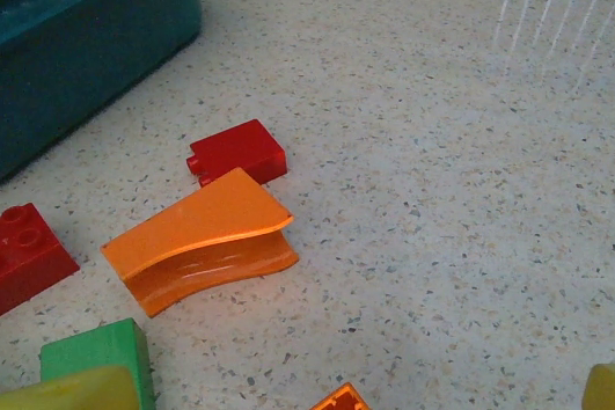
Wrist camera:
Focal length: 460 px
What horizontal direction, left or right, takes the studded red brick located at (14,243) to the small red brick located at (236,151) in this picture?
right
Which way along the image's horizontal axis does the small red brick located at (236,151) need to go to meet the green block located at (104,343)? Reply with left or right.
left
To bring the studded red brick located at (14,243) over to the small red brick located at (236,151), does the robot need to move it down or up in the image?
up
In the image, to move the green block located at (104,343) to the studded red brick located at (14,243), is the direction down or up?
up
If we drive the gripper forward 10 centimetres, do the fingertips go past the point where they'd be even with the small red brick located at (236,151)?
no
